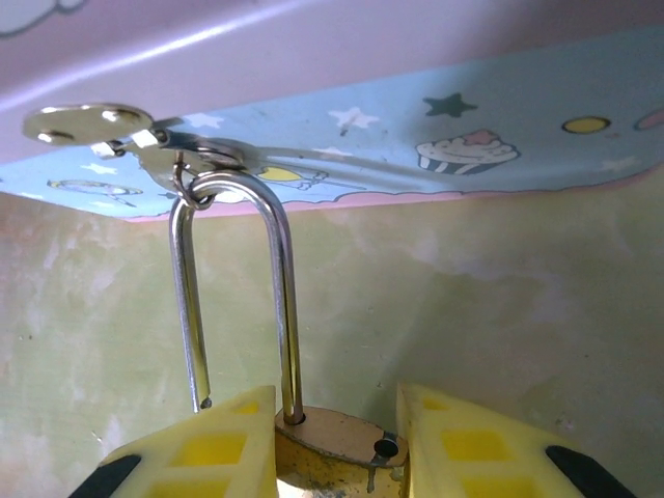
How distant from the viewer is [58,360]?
161mm

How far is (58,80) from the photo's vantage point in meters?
0.05

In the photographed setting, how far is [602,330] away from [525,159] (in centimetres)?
3.9

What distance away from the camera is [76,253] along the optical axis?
0.17 m

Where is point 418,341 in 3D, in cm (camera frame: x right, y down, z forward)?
(2.0, 2.2, 9.7)

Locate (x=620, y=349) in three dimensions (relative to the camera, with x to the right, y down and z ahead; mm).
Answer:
(56, 20, 78)

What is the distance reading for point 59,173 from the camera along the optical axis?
0.287 ft

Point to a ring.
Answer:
[182, 189]

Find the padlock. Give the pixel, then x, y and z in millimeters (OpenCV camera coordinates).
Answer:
(324, 441), at (-2, 38, 79)

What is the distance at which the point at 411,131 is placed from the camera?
6.1 cm

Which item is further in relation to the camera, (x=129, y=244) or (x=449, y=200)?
(x=129, y=244)

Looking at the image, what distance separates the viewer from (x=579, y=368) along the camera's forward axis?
81mm

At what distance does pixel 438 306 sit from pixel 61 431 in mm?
152

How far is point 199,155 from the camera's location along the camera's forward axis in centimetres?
7.2

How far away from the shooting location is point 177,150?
70 millimetres

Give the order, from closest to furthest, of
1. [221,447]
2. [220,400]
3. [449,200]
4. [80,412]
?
1. [221,447]
2. [449,200]
3. [220,400]
4. [80,412]

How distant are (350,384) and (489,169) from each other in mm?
62

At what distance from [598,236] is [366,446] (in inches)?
2.50

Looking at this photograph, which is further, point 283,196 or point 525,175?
point 283,196

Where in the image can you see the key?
(84, 123)
